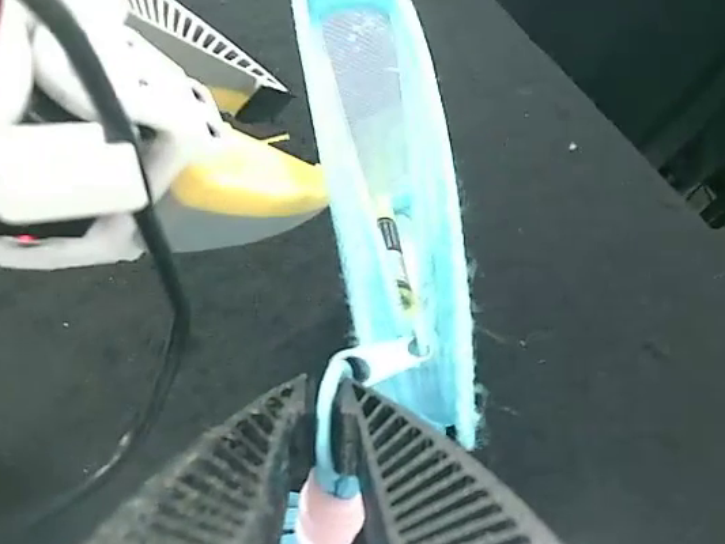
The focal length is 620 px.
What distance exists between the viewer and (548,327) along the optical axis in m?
0.38

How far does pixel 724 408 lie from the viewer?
379mm

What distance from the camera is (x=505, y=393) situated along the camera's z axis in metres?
0.34

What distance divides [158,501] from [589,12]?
718 mm

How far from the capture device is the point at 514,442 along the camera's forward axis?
33.1 centimetres

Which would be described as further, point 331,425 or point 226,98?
point 226,98

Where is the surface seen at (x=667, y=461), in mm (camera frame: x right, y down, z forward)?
(174, 108, 350)

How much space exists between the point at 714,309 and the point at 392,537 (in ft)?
1.34

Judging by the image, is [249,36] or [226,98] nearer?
[226,98]

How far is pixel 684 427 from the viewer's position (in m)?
0.36

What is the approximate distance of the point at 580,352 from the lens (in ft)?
1.22

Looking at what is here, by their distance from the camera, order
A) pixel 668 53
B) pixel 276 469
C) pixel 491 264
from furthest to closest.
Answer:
pixel 668 53 → pixel 491 264 → pixel 276 469

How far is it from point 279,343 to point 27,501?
0.13 meters

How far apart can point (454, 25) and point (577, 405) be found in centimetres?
31.6

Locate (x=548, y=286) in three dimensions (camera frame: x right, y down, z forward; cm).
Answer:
(11.9, 0.9, 39.2)

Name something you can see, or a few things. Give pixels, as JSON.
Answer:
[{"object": "stationery", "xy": [395, 260]}]

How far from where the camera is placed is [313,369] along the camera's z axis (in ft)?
1.05

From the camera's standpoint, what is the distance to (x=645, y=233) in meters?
0.44
